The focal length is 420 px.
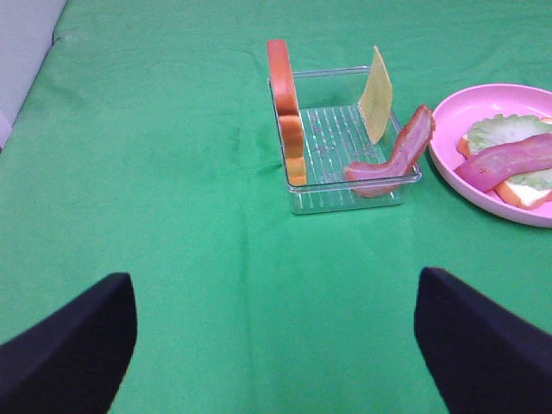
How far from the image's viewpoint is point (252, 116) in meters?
0.548

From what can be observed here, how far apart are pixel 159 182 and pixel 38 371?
415 millimetres

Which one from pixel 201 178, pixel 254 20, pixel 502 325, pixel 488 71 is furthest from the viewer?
pixel 254 20

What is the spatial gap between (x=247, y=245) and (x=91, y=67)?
388mm

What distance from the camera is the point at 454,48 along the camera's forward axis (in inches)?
25.31

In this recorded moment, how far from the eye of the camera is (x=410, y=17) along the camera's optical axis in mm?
706

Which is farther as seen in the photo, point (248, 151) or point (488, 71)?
point (488, 71)

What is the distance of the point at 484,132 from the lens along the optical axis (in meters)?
0.480

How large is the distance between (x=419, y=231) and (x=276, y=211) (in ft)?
0.479

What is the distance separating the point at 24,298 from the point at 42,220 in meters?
0.089

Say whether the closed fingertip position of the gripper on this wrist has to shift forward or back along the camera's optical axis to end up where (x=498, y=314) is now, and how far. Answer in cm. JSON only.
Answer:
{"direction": "back", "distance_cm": 2.9}

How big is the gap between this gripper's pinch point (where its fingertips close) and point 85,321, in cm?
5.0

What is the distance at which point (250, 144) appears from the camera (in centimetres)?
51.5

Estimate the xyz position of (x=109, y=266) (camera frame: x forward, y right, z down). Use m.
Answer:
(0.408, -0.157, 0.075)

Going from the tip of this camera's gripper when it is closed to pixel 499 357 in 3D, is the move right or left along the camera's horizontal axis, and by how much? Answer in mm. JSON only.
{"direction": "right", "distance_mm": 43}

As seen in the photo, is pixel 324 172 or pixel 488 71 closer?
pixel 324 172

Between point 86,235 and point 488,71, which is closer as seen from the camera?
point 86,235

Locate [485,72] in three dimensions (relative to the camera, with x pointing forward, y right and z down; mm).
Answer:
(603, 296, -162)

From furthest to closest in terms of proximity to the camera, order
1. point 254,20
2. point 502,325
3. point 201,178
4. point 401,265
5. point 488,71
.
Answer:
point 254,20
point 488,71
point 201,178
point 401,265
point 502,325

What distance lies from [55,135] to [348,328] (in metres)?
0.413

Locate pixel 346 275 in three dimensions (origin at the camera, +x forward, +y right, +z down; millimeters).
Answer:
(398, 67, 82)

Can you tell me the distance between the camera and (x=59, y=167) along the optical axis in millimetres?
493

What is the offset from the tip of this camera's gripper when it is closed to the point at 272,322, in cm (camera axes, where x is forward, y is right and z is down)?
(24.9, -0.1, 8.5)

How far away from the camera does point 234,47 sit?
2.151ft

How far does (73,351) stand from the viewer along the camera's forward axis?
0.086m

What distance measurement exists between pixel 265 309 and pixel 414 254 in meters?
0.154

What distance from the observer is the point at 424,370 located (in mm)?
343
